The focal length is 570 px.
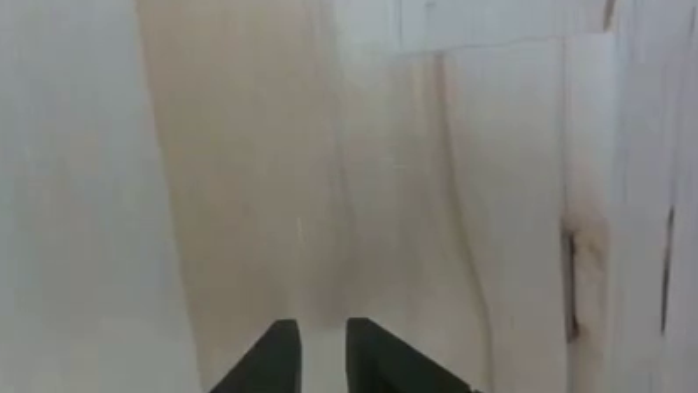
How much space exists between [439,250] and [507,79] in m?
0.034

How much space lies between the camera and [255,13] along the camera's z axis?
0.330ft

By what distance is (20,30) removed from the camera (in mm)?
92

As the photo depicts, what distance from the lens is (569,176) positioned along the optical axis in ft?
0.392

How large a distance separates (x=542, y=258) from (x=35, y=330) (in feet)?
0.337

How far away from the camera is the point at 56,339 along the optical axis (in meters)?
0.103

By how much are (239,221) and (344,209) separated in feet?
0.067

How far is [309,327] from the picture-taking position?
0.374 feet

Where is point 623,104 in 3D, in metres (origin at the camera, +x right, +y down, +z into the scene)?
(0.052, -0.017, 0.119)

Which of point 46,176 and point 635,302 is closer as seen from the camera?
point 46,176

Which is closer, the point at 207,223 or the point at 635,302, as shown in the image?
the point at 207,223

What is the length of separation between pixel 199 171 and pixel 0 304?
0.046 metres

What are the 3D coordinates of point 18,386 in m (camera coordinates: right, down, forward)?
(-0.066, 0.038, 0.103)

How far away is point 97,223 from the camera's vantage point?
10.1 cm

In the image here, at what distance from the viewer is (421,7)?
10.7 centimetres

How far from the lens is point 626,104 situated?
11.9cm

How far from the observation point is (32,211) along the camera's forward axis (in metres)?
0.098

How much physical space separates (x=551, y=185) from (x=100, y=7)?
9.1 centimetres

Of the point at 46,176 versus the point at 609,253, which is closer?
the point at 46,176

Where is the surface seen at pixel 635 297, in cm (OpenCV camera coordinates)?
(6.0, 2.2, 12.9)
